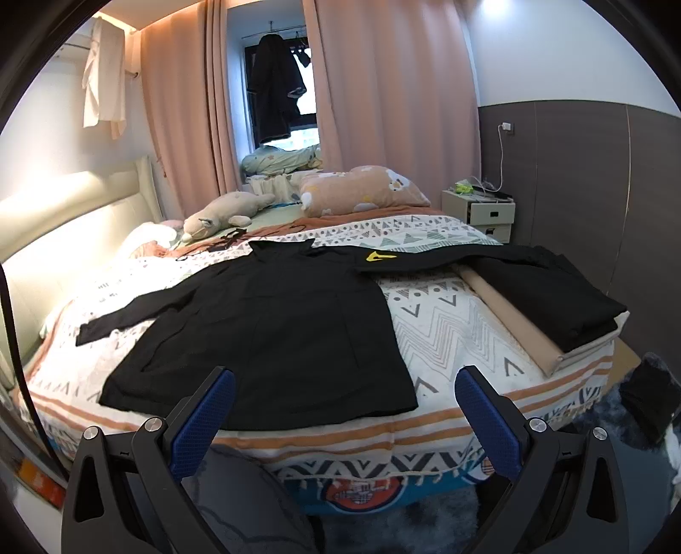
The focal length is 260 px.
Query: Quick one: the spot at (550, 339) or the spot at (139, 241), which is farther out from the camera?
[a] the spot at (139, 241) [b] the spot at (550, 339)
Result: a
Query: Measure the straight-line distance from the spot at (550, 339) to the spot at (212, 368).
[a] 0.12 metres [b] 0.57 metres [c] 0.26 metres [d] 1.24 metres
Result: b
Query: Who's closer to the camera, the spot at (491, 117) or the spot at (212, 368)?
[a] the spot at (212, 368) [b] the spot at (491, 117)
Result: a
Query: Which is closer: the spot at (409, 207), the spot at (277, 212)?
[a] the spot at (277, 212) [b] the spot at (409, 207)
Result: b
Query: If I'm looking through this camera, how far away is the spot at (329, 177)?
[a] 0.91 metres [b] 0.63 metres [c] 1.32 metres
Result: c
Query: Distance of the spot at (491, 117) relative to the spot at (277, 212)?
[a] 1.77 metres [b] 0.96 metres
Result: a
